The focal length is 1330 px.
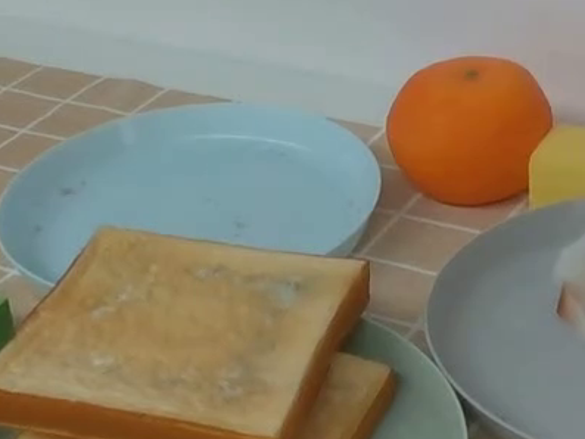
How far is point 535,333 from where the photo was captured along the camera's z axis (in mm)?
553

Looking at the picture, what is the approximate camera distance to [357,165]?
25.94 inches

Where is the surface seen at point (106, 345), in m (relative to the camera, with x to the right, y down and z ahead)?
(-0.067, 0.046, 0.478)

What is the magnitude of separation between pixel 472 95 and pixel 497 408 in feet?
0.553

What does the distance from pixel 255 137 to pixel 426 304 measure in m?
0.189

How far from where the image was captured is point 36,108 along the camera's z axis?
0.784m

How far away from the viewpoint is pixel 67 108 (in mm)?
780

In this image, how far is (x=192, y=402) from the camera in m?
0.448

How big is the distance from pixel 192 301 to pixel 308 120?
21.3 centimetres

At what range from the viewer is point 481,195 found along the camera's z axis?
25.12 inches

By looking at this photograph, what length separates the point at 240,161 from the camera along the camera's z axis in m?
0.688

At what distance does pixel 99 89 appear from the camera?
796 mm

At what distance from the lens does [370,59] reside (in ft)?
2.500

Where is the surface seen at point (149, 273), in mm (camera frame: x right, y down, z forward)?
(-56, 21, 519)

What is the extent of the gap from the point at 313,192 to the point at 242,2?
0.596 ft

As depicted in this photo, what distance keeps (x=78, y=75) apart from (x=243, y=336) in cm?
37.6

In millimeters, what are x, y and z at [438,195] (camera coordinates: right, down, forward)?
(69, -12, 644)

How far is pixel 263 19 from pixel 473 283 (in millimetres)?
272
